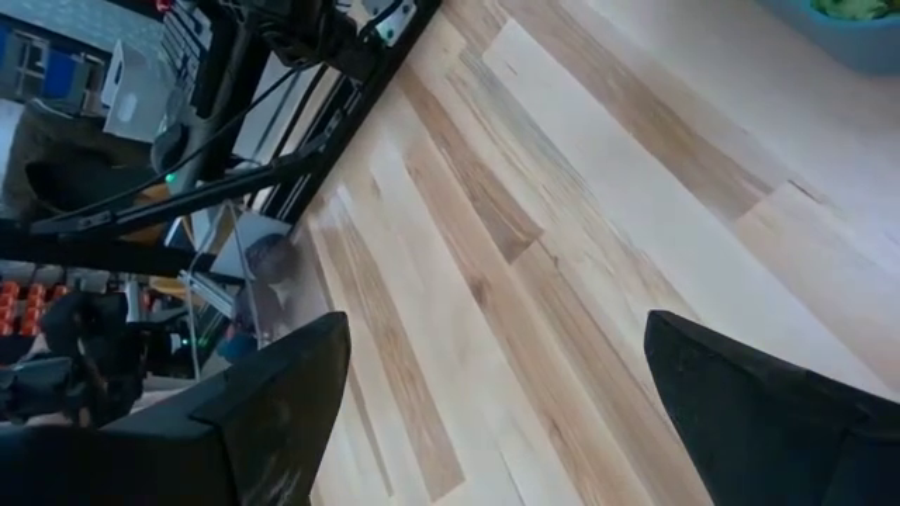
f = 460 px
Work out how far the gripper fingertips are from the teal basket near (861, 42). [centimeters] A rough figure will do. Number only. 20
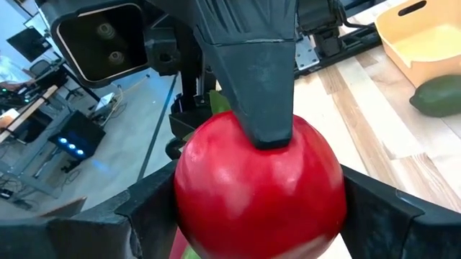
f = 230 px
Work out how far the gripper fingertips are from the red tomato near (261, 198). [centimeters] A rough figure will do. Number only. 4
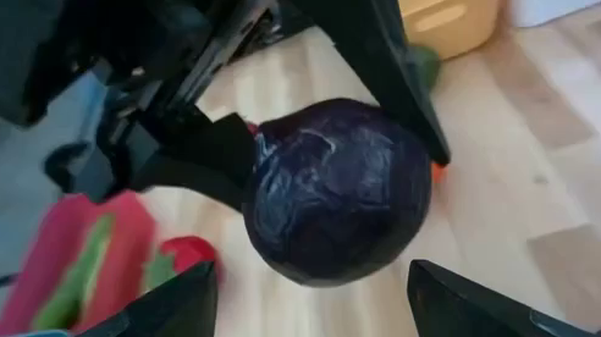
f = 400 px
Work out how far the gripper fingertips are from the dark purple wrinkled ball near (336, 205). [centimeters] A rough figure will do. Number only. 2
